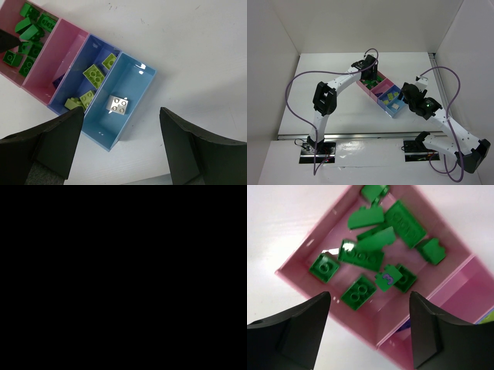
How far from the camera would you say the light blue bin near column 135, row 82 is?
1: 334 mm
2: 194 mm
3: 66 mm
4: 113 mm
1
Which one is less deep in the scene, the point at column 128, row 134 or the point at column 182, row 163?
1: the point at column 128, row 134
2: the point at column 182, row 163
2
The point at column 128, row 134 from the light blue bin near column 135, row 82, distance?
1: 62 mm
2: 113 mm
2
Between the point at column 125, row 19 and the point at column 152, row 49, how far is it?
1: 50 mm
2: 98 mm
2
Distance of the point at column 152, row 49 from the lens?
1: 489 mm
2: 235 mm
3: 339 mm
3
Depth estimate for the point at column 239, row 129, please.
1: 296 mm
2: 2311 mm
3: 587 mm
4: 1165 mm
1
distance from camera to the point at column 125, row 19?
1: 220 mm
2: 356 mm
2
What depth does the camera see the point at column 208, row 31 at?
1: 157 mm
2: 320 mm
2
